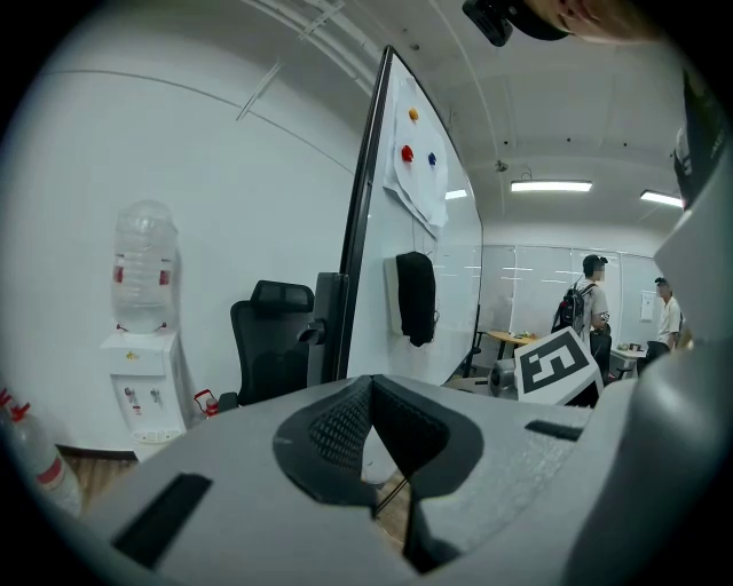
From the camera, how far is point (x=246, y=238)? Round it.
82 centimetres.
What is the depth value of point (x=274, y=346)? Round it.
84 centimetres.
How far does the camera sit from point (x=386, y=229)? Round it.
22 centimetres.
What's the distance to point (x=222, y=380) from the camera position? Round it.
73 centimetres.
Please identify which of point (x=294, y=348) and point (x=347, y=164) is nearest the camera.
Point (x=294, y=348).
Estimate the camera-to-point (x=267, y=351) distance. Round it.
81 centimetres.
